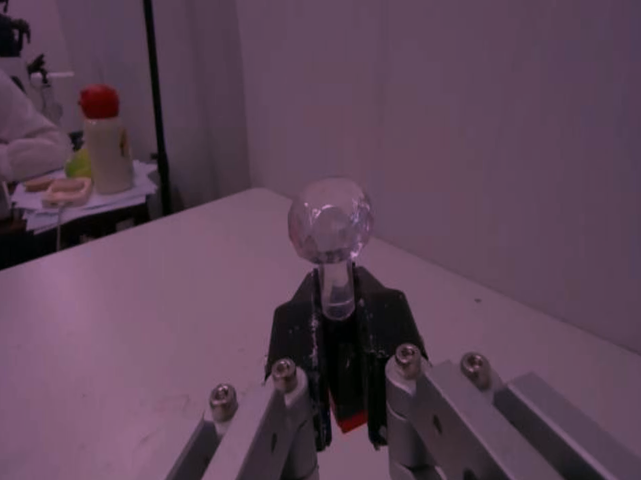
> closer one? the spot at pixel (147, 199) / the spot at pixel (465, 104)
The spot at pixel (465, 104).
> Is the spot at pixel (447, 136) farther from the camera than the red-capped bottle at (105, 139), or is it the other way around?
The red-capped bottle at (105, 139).
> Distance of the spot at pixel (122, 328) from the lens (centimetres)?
35.0cm.
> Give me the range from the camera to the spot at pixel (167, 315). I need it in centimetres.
36.6cm.
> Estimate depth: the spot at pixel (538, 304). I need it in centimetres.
35.3cm.
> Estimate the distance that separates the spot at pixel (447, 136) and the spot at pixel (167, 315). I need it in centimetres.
35.4cm.
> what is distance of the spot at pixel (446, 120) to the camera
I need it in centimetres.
37.9cm.
